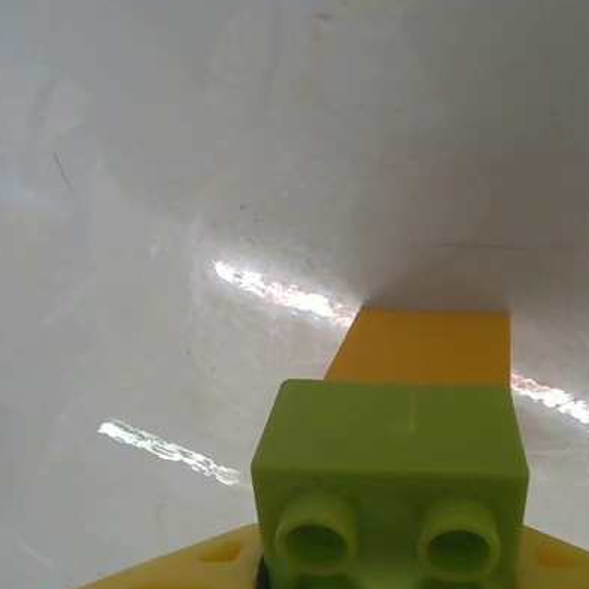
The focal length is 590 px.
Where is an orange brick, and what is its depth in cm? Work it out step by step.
Pixel: (424, 346)
Endpoints: (344, 342), (509, 351)
Size in pixels = sqrt((509 - 344)**2 + (351 - 342)**2) = 165 px
Real size ~ 3.1 cm
Distance from the camera = focal length * real size / size in pixels = 590 * 3.1 / 165 = 11.1 cm
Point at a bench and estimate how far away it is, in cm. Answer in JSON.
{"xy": [85, 209], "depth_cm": 12.4}
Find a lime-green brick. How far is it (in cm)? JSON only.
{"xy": [391, 485], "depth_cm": 6.7}
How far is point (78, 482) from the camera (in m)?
0.167
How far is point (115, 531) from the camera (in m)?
0.175
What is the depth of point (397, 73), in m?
0.100
